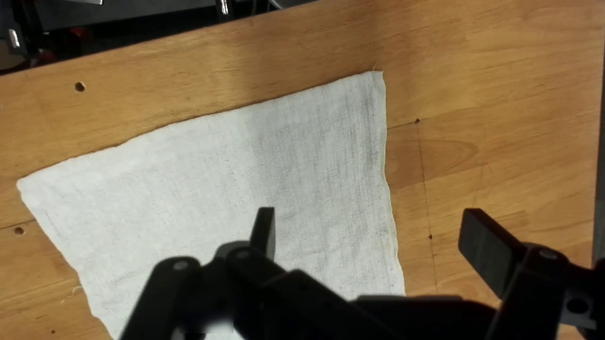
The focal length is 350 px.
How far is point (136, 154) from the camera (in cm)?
35.6
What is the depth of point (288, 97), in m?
0.35
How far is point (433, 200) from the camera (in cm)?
41.8
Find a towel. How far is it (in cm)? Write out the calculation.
Location: (237, 175)
Opposite edges: (47, 236), (387, 182)
Size in pixels = sqrt((387 - 47)^2 + (236 - 182)^2) = 344 px
Actual size ≈ 37.6 cm
Distance from the camera = focal length * actual size / size in pixels = 350 * 37.6 / 344 = 38.3 cm
